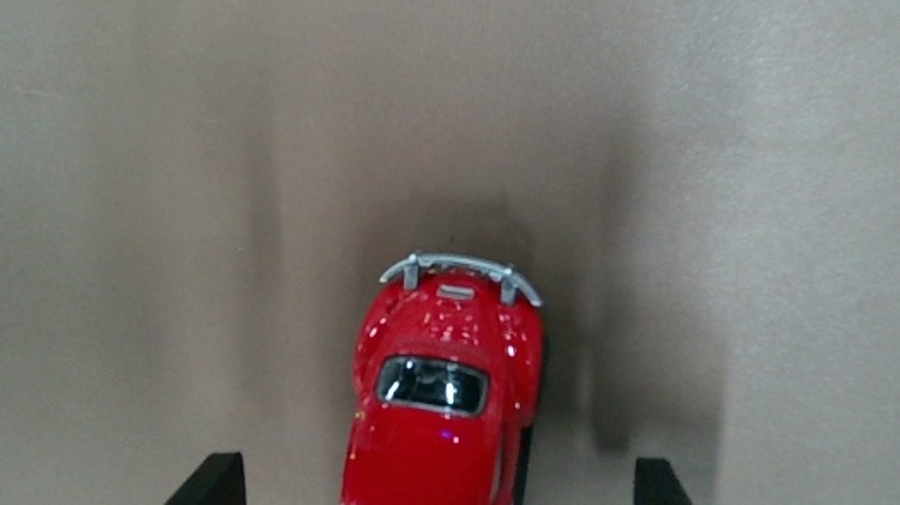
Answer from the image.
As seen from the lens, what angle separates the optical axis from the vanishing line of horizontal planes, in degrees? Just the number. 74
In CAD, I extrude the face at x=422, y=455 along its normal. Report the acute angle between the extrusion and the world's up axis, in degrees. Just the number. 19
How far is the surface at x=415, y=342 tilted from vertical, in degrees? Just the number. 43
